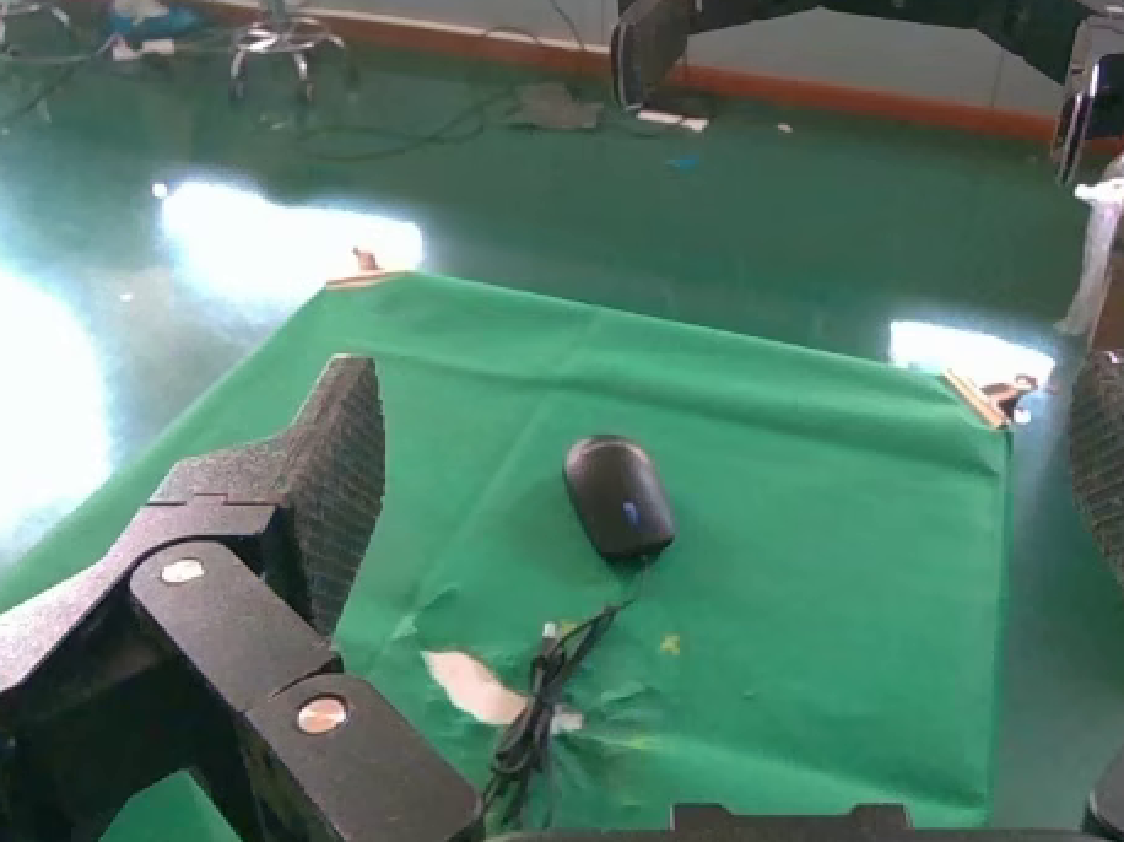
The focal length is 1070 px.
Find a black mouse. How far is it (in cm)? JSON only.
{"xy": [612, 482], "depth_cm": 72.3}
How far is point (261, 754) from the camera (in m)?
0.085
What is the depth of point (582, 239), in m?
2.772
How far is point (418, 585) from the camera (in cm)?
67.6
